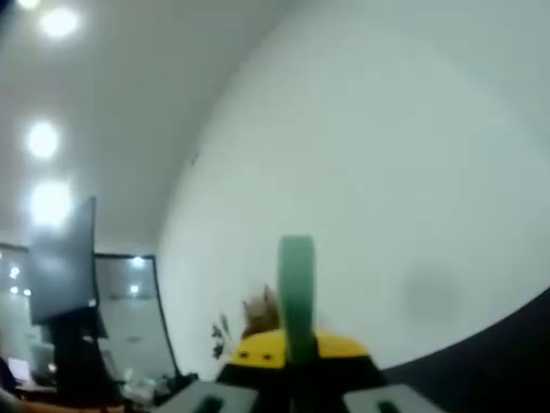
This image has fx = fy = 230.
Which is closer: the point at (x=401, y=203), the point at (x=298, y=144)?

point at (x=401, y=203)

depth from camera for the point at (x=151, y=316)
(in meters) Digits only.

2.099

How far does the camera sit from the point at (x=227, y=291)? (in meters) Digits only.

1.053

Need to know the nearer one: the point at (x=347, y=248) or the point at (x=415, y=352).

point at (x=415, y=352)

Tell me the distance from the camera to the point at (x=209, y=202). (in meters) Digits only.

1.301

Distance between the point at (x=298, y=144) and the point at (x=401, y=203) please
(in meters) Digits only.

0.419

